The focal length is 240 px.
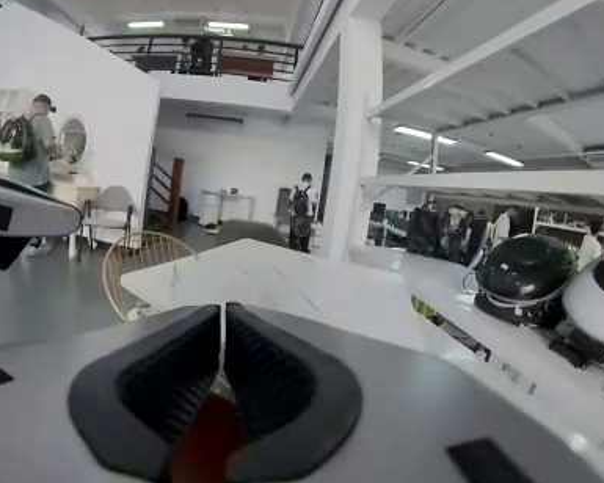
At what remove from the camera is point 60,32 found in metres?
1.06

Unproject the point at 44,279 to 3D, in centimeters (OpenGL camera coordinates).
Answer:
(-197.9, -45.4, -119.9)

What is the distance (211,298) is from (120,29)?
7.29 meters

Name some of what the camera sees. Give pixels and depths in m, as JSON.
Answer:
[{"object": "table", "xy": [269, 275], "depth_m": 0.750}]

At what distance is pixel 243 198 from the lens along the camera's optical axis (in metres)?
4.46

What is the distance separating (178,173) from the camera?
3292mm

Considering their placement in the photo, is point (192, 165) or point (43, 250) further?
point (192, 165)

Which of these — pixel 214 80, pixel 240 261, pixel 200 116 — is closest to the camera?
pixel 240 261

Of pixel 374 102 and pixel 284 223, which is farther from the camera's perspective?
pixel 284 223

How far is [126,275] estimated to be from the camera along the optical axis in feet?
1.67

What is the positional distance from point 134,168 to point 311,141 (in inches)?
139.19

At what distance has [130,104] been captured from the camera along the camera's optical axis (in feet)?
5.70

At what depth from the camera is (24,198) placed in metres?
0.09

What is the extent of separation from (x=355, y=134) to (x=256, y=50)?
3.26 m

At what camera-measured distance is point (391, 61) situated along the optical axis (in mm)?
1877

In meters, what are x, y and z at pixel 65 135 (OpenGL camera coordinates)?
(-2.536, 1.070, -1.531)

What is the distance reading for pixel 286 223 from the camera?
16.028ft

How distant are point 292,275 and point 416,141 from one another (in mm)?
5357
